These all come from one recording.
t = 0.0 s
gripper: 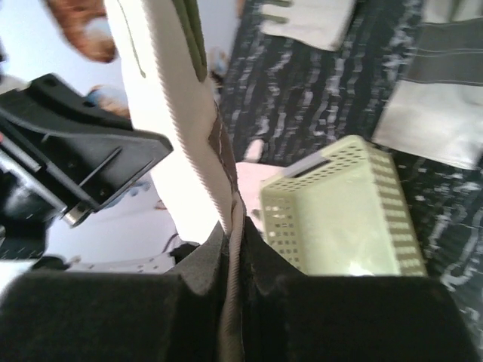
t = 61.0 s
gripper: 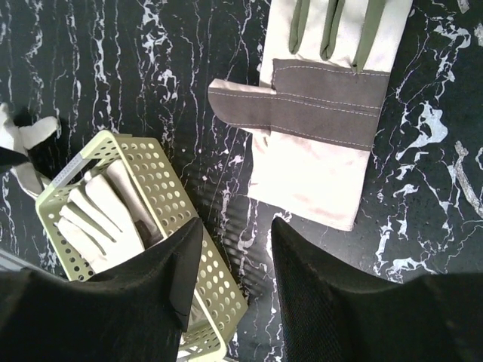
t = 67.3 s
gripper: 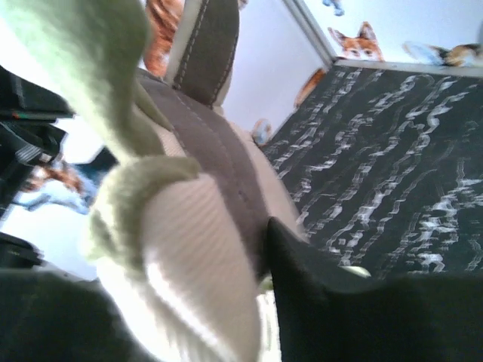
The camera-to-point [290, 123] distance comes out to 820 millimetres.
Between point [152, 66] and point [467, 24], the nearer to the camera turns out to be point [467, 24].
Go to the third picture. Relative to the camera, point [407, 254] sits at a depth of 438 millimetres.
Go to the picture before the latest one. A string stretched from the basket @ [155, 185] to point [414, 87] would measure 298 millimetres.
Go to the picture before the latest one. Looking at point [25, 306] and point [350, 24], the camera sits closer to point [25, 306].
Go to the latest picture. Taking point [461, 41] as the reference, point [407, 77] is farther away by 95 millimetres.
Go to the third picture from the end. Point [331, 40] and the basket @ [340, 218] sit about 309 millimetres from each other.
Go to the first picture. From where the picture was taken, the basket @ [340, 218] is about 467 millimetres away.
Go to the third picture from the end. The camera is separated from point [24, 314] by 30 millimetres.
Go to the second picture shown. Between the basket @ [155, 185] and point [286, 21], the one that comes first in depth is point [286, 21].
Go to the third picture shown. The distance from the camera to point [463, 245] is 396 millimetres.
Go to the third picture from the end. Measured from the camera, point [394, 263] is 315 millimetres away.
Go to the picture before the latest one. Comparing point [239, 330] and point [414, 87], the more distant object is point [239, 330].
